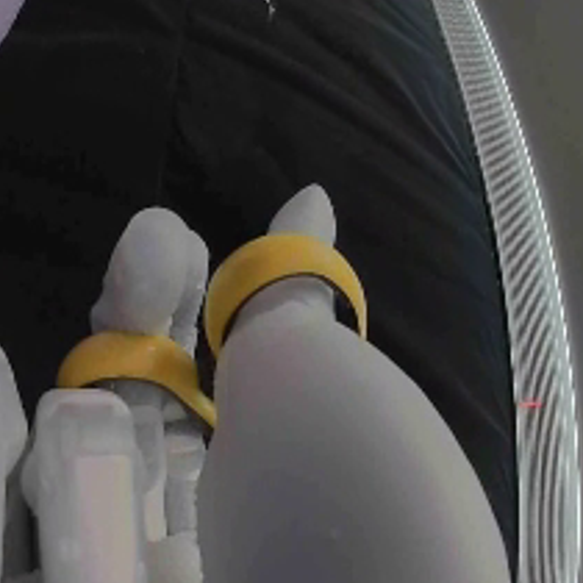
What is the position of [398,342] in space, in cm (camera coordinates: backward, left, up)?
(-100.2, -29.1, -10.6)

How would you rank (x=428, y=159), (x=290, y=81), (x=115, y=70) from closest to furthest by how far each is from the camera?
(x=115, y=70) < (x=290, y=81) < (x=428, y=159)

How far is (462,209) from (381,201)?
0.47m

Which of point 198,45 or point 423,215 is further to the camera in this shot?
point 423,215

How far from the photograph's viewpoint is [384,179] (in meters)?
1.12

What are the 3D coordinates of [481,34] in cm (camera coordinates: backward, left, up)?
(-158.7, -93.6, 99.7)

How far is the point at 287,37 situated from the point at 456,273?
80.6 centimetres

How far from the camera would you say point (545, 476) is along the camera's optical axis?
1.15m

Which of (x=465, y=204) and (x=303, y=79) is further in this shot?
(x=465, y=204)

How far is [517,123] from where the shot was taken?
1428 millimetres

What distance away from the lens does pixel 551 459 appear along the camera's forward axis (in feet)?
3.77

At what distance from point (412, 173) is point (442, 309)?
36.6 centimetres

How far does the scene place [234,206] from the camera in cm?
79.7

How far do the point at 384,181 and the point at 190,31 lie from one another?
637 millimetres

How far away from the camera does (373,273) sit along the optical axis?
3.277 feet

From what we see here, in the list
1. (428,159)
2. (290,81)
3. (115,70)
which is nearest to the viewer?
(115,70)

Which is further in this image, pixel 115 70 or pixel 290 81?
pixel 290 81

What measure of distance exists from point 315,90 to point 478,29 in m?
1.17

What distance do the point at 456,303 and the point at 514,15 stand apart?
120.2cm

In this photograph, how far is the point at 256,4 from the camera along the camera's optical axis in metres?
0.99

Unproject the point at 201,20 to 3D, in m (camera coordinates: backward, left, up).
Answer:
(-0.871, 0.209, 0.568)

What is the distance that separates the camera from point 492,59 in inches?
60.47

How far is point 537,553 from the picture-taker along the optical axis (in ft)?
3.57
